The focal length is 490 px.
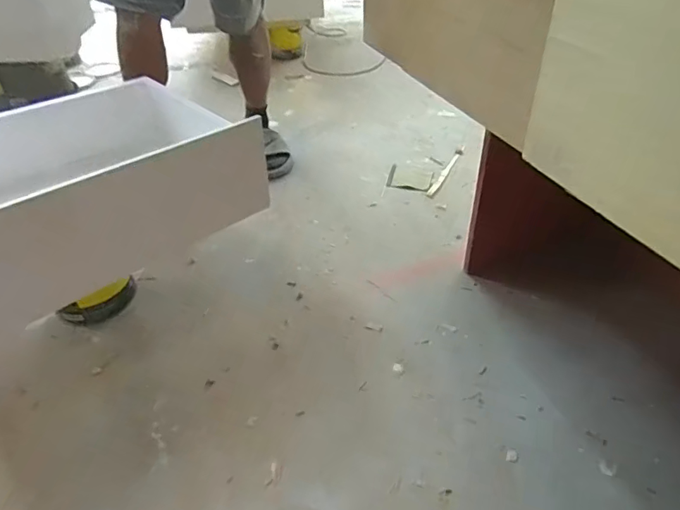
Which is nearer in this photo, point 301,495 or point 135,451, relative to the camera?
point 301,495

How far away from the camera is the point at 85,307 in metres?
0.998

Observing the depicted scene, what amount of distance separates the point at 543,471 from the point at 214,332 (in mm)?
655

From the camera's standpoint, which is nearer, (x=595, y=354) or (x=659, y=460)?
(x=659, y=460)

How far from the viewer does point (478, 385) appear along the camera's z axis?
0.881 meters

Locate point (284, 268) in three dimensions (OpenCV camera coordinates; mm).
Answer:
(-128, 32, 1136)

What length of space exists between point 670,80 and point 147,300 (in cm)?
98.6

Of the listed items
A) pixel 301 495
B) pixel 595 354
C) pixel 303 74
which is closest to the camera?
pixel 301 495

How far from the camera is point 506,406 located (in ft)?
2.762

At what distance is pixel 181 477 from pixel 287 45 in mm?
1827

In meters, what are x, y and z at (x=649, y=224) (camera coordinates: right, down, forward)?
(0.327, -0.032, 0.497)

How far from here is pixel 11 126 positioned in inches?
37.96

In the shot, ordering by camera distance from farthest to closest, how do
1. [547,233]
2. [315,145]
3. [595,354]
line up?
[315,145], [547,233], [595,354]

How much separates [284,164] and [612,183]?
104.0 centimetres

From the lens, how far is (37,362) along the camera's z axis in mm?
933

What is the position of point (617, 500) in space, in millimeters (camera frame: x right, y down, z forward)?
(420, 372, 714)

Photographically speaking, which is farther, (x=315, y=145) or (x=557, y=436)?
(x=315, y=145)

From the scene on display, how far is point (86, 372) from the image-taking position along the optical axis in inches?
36.78

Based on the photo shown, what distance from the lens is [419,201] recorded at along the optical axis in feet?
4.330

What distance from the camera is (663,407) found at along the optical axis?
32.12 inches

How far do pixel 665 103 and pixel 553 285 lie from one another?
60.3cm

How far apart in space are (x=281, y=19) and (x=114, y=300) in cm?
136.9

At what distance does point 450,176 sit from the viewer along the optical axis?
142.5 cm
